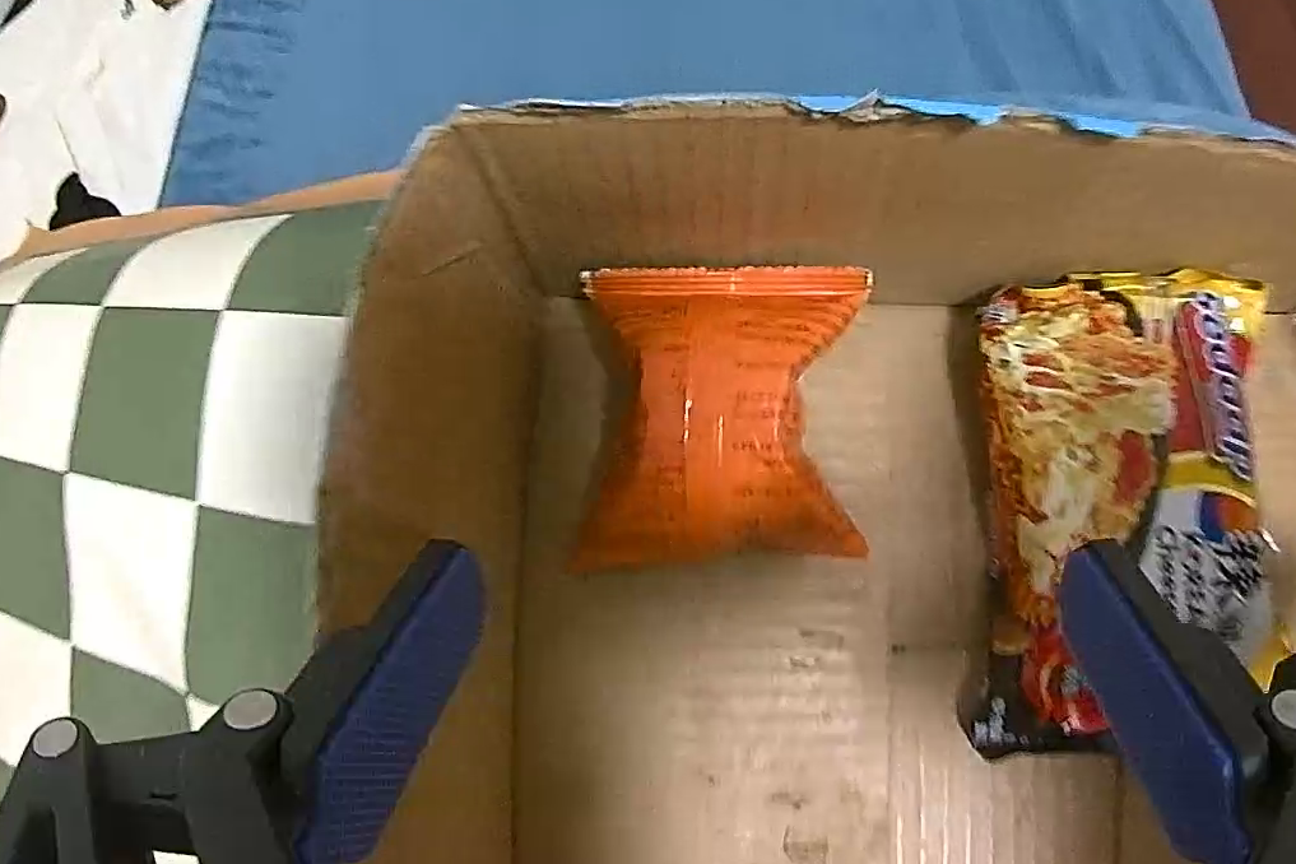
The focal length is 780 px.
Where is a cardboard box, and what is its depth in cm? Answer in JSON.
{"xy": [702, 832], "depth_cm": 20.4}
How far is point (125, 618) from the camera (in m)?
0.213
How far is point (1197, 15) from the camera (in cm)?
73.2
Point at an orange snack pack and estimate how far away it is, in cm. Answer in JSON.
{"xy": [710, 470], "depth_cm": 20.6}
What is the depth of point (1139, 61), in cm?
70.4
